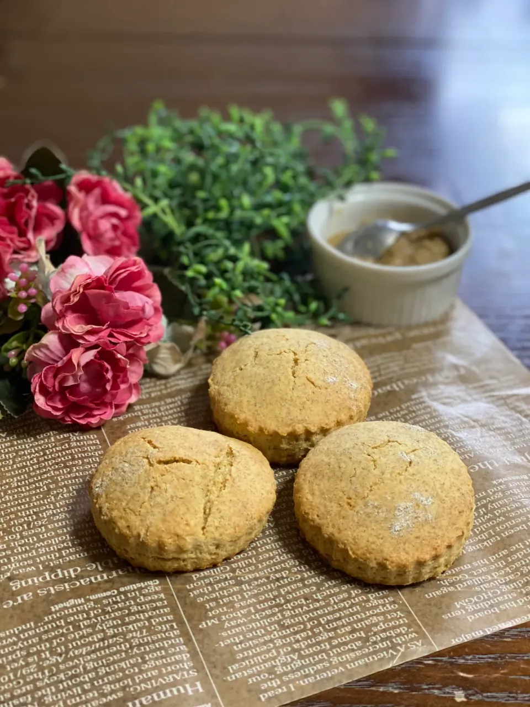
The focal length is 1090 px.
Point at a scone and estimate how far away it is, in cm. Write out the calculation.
Location: (181, 497)
Edges: (92, 501), (274, 492)
Apparent size = sqrt((274 - 92)**2 + (501 - 492)**2) = 182 px
Physical size ~ 6.7 cm
Distance from the camera = focal length * physical size / apparent size = 1090 * 6.7 / 182 = 40.1 cm
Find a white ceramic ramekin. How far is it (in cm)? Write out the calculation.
Location: (378, 279)
Edges: (316, 203), (450, 305)
Apparent size = sqrt((450 - 316)**2 + (305 - 203)**2) = 168 px
Physical size ~ 8.0 cm
Distance from the camera = focal length * physical size / apparent size = 1090 * 8.0 / 168 = 51.9 cm
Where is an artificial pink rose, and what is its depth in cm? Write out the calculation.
Location: (105, 300)
Edges: (52, 292), (160, 310)
Apparent size = sqrt((160 - 52)**2 + (310 - 292)**2) = 109 px
Physical size ~ 4.4 cm
Distance from the camera = focal length * physical size / apparent size = 1090 * 4.4 / 109 = 44.0 cm
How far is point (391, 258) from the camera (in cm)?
52.6
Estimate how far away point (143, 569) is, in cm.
39.9
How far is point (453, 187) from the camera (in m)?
0.655
